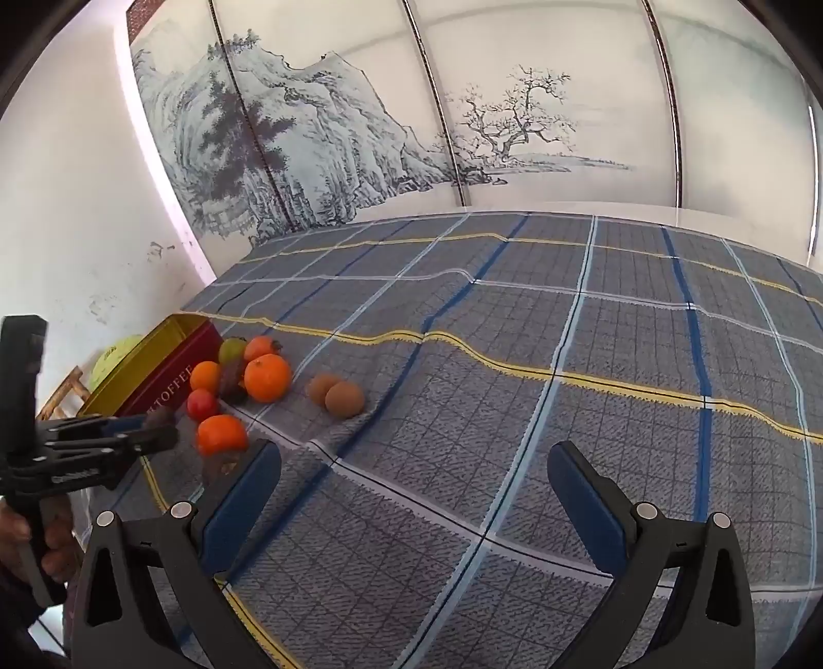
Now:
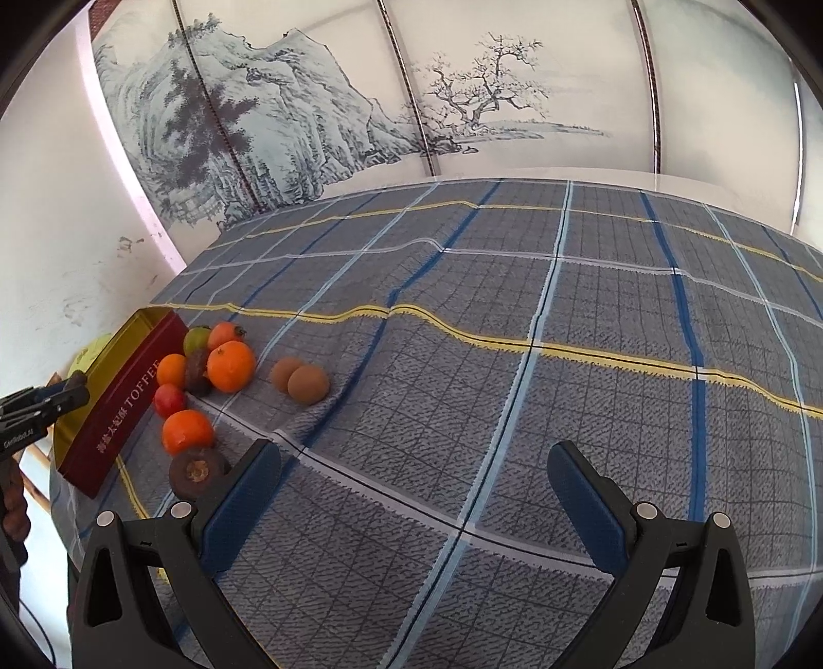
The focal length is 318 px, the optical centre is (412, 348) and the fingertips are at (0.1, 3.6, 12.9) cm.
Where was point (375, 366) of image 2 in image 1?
[410, 386]
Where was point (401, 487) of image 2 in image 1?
[431, 496]
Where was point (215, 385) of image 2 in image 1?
[251, 394]
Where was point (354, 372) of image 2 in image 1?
[388, 391]
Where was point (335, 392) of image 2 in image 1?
[369, 409]
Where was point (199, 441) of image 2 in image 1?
[234, 445]
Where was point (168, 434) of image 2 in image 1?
[203, 436]
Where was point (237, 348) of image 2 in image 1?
[274, 361]
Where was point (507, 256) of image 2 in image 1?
[534, 290]
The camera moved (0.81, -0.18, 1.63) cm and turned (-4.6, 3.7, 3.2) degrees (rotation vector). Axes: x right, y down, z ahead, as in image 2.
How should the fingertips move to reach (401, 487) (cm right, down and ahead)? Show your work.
Match in image 1: (431, 496)
Lens distortion: too large to triangulate
Depth by eye ≈ 13.8 cm
Right of the camera ≈ -0.5 cm
Down from the camera ≈ 6.5 cm
Offset = (right, down, depth) − fingertips = (-0.5, 6.5, 13.8) − (0.1, 3.6, 12.9) = (-0.6, 2.9, 0.9) cm
Between the fingers? no
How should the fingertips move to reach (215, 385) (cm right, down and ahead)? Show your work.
Match in image 1: (251, 394)
Lens distortion: too large to triangulate
Depth by eye ≈ 20.6 cm
Right of the camera ≈ -14.9 cm
Down from the camera ≈ 2.8 cm
Offset = (right, down, depth) − fingertips = (-14.9, 2.8, 20.6) − (0.1, 3.6, 12.9) = (-15.0, -0.8, 7.7) cm
Between the fingers? no
